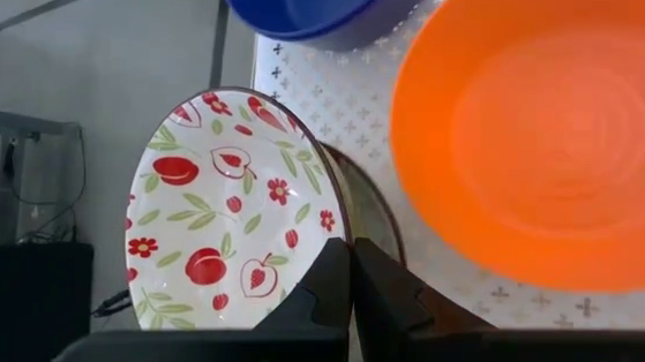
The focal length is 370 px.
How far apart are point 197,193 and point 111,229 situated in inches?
90.41

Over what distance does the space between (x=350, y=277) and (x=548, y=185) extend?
0.395ft

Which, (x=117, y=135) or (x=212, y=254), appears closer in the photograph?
(x=212, y=254)

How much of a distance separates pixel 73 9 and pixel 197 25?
4.492ft

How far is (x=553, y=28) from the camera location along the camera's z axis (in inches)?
6.09

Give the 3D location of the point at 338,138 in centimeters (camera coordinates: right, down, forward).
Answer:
(0.9, -2.4, 21.7)

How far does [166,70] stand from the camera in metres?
2.016

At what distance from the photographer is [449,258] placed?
18.0cm

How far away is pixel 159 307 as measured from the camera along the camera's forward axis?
158mm

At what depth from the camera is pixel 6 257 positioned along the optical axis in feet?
6.131

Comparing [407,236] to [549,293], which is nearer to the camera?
[549,293]

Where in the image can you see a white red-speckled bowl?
(229, 213)

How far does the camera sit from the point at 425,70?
0.158m

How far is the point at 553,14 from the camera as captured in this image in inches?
5.89

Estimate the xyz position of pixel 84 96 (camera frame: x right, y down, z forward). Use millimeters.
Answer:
(-1555, -554, 2422)

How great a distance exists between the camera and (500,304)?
16.6 centimetres

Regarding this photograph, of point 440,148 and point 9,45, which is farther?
point 9,45

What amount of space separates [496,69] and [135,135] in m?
2.246

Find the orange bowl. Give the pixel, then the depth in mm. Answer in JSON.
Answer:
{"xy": [546, 133], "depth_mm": 161}
